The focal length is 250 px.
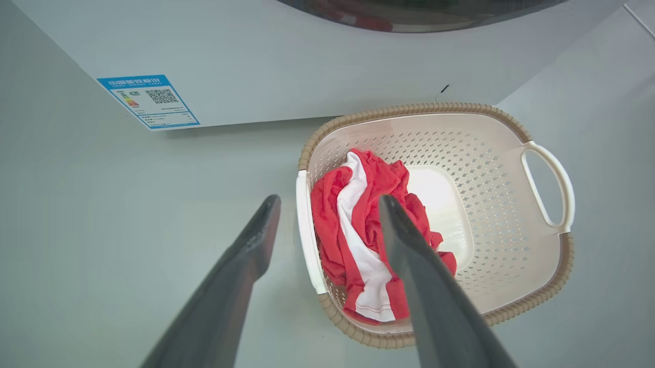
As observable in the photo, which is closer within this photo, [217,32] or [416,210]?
[217,32]

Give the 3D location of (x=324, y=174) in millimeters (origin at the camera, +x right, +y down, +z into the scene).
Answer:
(-6, -26, 311)

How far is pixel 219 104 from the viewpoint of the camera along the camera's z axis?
0.335 m

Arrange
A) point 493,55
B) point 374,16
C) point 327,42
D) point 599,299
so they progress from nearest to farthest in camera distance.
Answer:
point 374,16, point 327,42, point 493,55, point 599,299

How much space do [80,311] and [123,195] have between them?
0.161 meters

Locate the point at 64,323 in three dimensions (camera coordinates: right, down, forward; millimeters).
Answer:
(-342, 167, 298)

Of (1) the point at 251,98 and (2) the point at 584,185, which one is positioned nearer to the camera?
(1) the point at 251,98

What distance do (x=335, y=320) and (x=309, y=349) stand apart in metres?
0.156

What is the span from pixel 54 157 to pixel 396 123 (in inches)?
19.63

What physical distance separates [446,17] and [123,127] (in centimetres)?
46.3

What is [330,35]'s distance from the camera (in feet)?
0.825

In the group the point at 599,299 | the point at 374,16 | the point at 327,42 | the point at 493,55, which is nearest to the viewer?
the point at 374,16

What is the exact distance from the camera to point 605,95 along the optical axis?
634mm

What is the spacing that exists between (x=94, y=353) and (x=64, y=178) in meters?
0.250

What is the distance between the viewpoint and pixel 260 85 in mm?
312

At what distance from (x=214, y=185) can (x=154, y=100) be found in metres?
0.138

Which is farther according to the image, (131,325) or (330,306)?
(131,325)

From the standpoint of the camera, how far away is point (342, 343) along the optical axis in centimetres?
34.3

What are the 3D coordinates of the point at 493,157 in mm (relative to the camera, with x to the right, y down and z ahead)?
(228, -52, 343)

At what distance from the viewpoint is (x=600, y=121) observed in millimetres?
597

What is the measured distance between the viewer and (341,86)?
1.102ft

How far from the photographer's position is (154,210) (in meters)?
0.360

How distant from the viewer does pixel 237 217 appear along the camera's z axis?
37.9 centimetres
